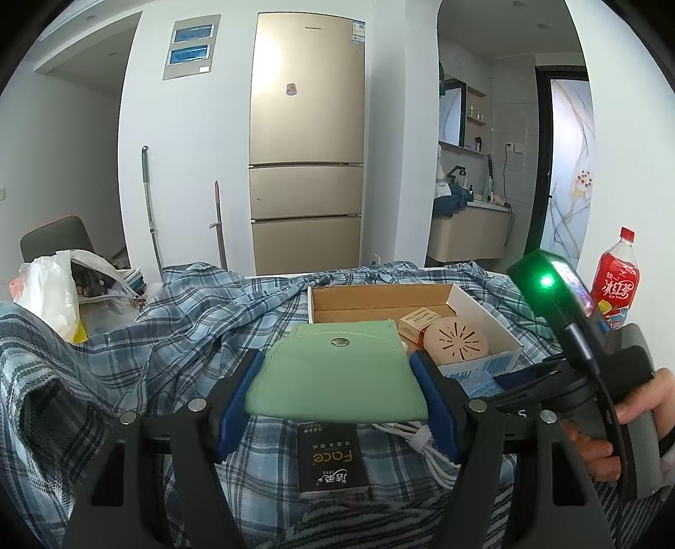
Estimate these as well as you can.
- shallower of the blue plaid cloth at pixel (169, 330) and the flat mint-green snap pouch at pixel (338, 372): The flat mint-green snap pouch
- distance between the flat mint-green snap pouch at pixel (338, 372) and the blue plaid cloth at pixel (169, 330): 29.0 cm
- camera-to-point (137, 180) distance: 117.8 cm
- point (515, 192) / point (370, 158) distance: 127.5 cm
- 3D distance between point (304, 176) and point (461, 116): 158.5 cm
